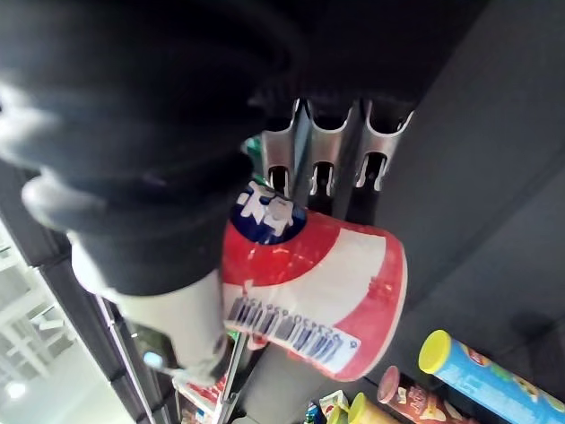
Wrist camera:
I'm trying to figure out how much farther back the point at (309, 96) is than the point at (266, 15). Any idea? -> about 28 mm
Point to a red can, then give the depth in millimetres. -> (319, 290), 93 mm
